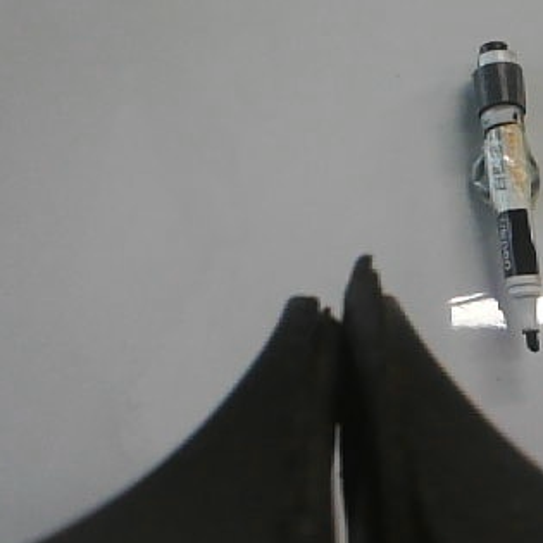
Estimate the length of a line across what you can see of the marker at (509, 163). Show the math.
Real size ~ 13.8 cm
Endpoints: (494, 41), (532, 349)
Size in the image = sqrt((532 - 494)**2 + (349 - 41)**2) = 310 px
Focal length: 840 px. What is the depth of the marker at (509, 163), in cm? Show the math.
Distance from the camera = focal length * real size / size in the image = 840 * 13.8 / 310 = 37.4 cm
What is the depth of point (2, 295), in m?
0.395
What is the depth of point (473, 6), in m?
0.416
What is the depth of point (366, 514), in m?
0.090
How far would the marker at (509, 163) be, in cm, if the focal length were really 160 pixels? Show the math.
Distance from the camera = focal length * real size / size in the image = 160 * 13.8 / 310 = 7.1 cm
